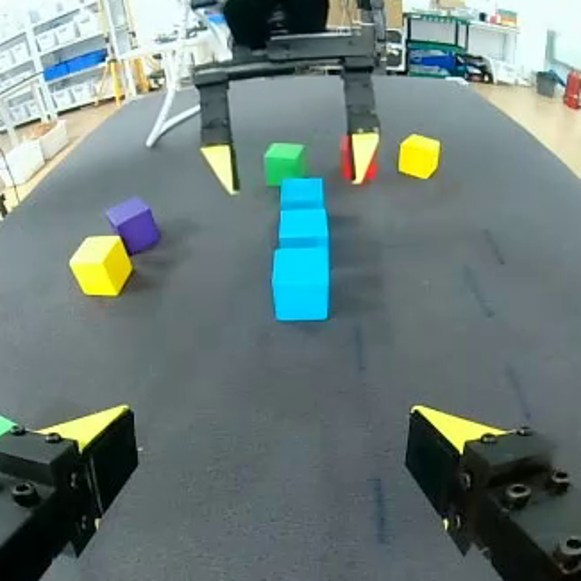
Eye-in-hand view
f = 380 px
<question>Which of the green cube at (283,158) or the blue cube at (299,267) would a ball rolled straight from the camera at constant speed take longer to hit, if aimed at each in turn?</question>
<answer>The green cube</answer>
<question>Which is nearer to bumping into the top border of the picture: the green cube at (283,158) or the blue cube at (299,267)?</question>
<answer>The green cube</answer>
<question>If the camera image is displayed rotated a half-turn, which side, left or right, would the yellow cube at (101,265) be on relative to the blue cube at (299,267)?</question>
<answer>Right</answer>
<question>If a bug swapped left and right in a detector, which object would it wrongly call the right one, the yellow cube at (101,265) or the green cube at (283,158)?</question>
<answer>The yellow cube</answer>
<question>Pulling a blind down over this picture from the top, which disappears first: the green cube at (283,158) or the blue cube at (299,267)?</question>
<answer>The green cube</answer>
